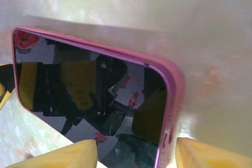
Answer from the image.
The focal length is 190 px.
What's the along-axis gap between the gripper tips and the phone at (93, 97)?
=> Along where the gripper points, the separation between its tips and the phone at (93, 97) is 24 millimeters.
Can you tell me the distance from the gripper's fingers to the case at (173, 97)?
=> Straight-line range from the fingertips to the case at (173, 97): 32 millimeters.
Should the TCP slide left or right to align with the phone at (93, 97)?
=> The lateral correction needed for the phone at (93, 97) is to the left.
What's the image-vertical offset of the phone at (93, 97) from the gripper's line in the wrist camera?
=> In the gripper frame, the vertical correction needed to align with the phone at (93, 97) is 14 millimeters up.
